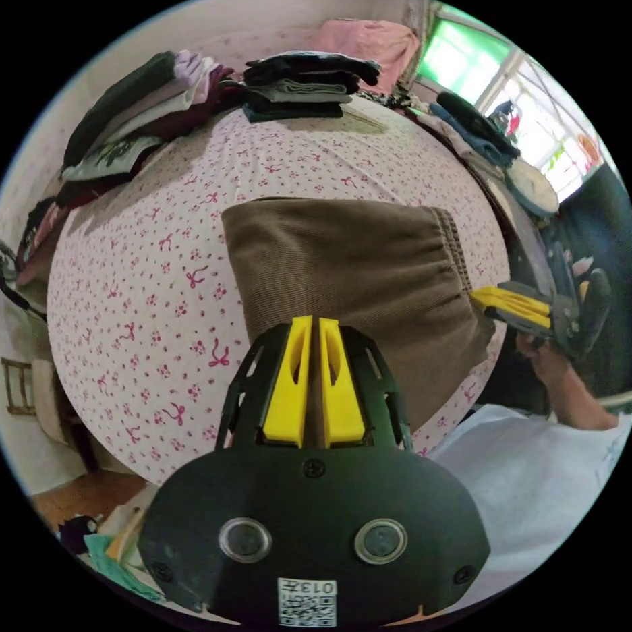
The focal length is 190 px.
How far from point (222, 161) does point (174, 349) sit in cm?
33.7

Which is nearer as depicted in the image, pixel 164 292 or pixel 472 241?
pixel 164 292

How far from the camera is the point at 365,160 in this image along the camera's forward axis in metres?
0.303

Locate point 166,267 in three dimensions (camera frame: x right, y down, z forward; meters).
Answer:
(-0.198, -0.066, 0.201)

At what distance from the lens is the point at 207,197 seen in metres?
0.235

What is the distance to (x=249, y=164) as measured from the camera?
0.859 ft

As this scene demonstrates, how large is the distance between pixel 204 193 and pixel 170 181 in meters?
0.107

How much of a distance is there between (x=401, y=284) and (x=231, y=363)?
0.203 meters

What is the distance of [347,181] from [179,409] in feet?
1.339

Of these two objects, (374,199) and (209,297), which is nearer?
(209,297)

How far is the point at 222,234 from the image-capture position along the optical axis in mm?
222

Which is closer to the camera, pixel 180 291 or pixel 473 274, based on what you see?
pixel 180 291

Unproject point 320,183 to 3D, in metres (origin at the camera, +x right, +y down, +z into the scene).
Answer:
(0.007, -0.214, 0.266)

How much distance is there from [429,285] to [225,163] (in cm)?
39.0

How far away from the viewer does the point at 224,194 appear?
239 millimetres

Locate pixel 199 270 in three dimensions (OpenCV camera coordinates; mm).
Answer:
(-145, -58, 206)

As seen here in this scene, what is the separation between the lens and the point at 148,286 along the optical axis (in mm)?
191

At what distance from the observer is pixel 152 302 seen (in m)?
0.188

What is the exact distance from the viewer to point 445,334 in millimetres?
191

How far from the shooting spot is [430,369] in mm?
177

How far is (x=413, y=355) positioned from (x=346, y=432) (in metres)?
0.150
